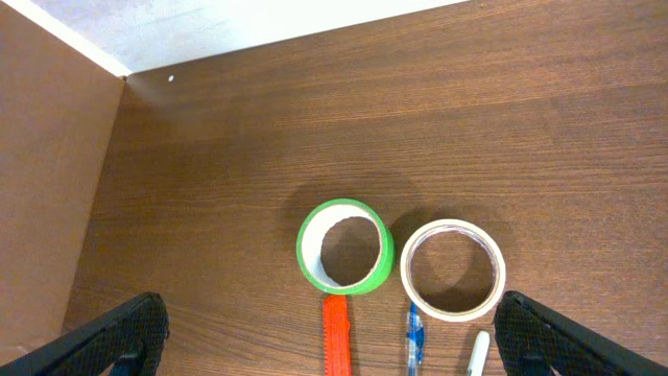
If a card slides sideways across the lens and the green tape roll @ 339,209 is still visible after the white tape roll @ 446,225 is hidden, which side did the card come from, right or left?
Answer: right
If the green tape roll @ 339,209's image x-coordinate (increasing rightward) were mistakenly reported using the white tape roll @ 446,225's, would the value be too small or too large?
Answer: too large
